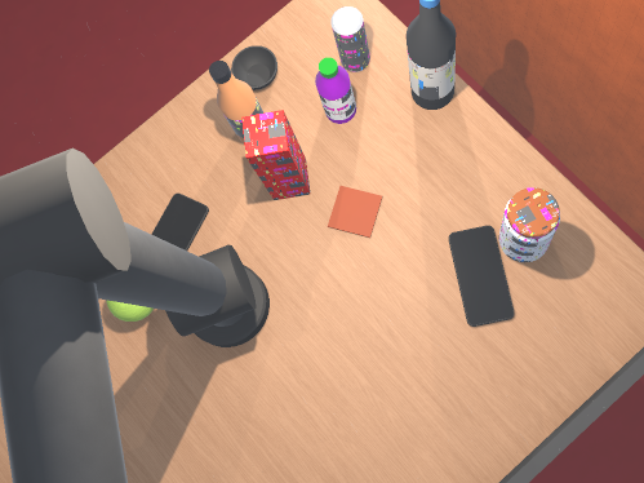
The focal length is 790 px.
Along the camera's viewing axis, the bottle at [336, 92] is 1.27 meters out.
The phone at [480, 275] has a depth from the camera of 1.26 meters.
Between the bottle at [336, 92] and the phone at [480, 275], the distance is 0.38 meters.
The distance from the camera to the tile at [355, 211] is 1.33 meters.
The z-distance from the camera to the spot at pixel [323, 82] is 1.26 meters.
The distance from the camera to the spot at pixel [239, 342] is 1.28 meters.
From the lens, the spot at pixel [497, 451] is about 1.19 meters away.
